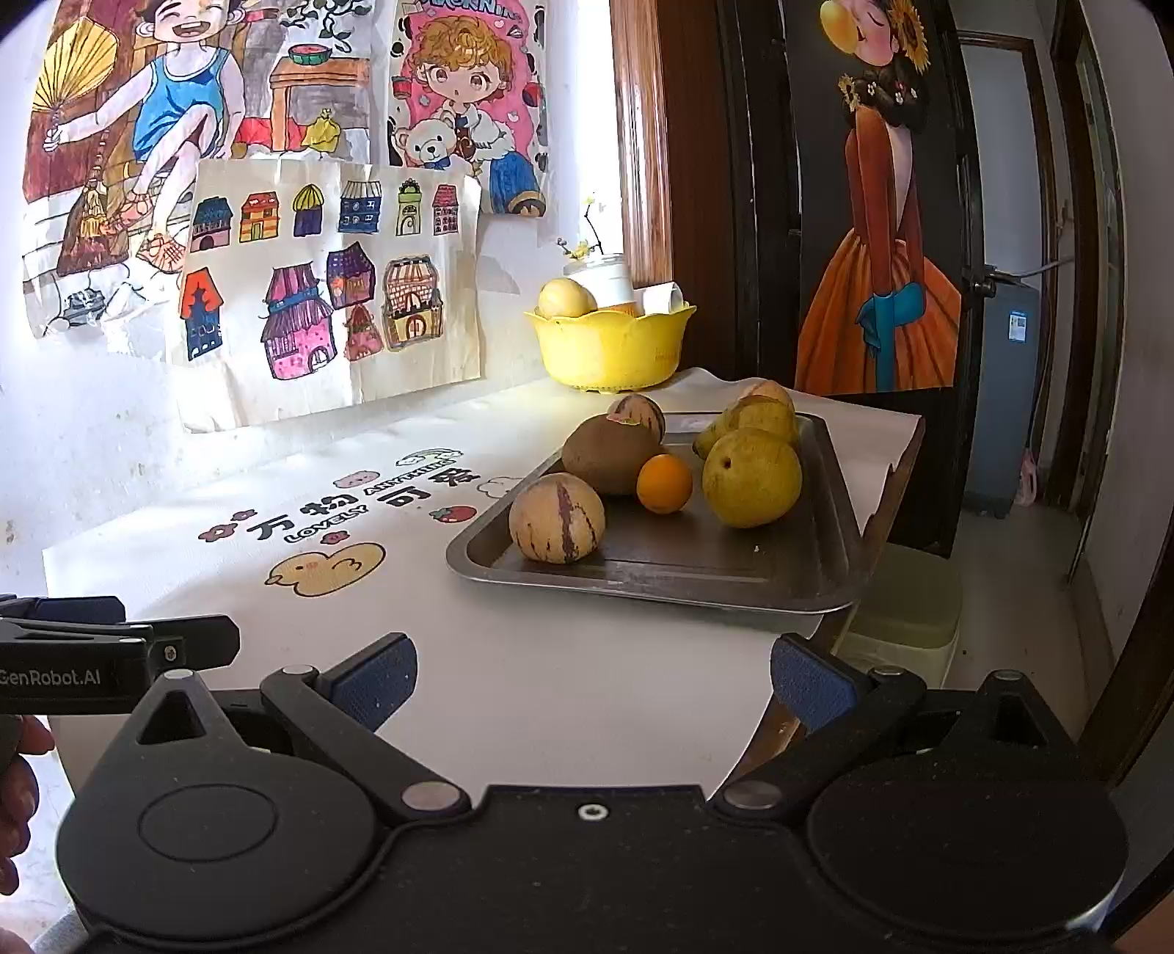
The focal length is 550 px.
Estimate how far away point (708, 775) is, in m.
0.153
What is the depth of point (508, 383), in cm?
70.0
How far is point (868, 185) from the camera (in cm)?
86.2
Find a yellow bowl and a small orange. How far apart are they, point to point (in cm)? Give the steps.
Yellow bowl: pixel (605, 349), depth ~ 59.4 cm
Small orange: pixel (666, 478), depth ~ 31.5 cm
Difference across the image ~ 16.1 cm
Depth difference = 59.4 - 31.5 = 27.9 cm
Straight-line distance = sqrt(difference across the image**2 + depth difference**2) = sqrt(16.1**2 + 27.9**2) = 32.2 cm
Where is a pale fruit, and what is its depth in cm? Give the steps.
Location: (752, 478)
Edge pixels: (729, 433), (773, 521)
Apparent size = sqrt((773 - 729)**2 + (521 - 433)**2) = 98 px
Real size ~ 5.2 cm
Depth = focal length * real size / apparent size = 550 * 5.2 / 98 = 29.2 cm
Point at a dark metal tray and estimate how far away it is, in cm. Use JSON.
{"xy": [797, 564], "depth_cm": 25.7}
